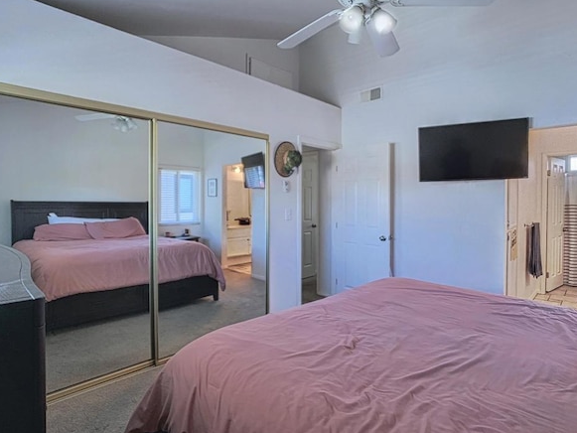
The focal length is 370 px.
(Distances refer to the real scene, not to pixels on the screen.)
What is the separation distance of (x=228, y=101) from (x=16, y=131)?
176 centimetres

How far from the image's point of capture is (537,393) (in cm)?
118

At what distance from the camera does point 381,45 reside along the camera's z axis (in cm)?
274

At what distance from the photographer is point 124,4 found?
3.10 m

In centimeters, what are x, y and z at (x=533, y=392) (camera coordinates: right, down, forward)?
(78, 56, 119)

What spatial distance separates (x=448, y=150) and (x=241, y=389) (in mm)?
3450

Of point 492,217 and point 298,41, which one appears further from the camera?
point 492,217

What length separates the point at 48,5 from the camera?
2659mm

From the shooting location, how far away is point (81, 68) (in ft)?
8.50

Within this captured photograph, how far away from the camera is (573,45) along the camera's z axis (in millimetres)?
3210

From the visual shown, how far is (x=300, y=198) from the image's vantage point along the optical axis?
4385 millimetres

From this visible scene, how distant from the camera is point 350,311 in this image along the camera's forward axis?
205 cm

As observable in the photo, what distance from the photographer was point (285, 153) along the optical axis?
4.17 m

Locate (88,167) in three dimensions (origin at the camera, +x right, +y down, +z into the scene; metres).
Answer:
(-1.51, -0.37, 2.82)

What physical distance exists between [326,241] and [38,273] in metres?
3.42

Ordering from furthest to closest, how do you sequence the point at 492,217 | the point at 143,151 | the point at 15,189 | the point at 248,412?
the point at 492,217, the point at 143,151, the point at 15,189, the point at 248,412

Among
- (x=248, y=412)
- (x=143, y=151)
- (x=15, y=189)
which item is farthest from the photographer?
(x=143, y=151)

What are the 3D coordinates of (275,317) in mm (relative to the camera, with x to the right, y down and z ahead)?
(-66, 515, 1910)

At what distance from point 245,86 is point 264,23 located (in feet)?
3.28

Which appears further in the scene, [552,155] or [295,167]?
[552,155]

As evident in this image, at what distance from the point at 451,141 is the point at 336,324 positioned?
112 inches

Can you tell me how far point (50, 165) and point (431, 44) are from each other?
385 cm

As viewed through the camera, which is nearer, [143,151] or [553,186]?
[143,151]
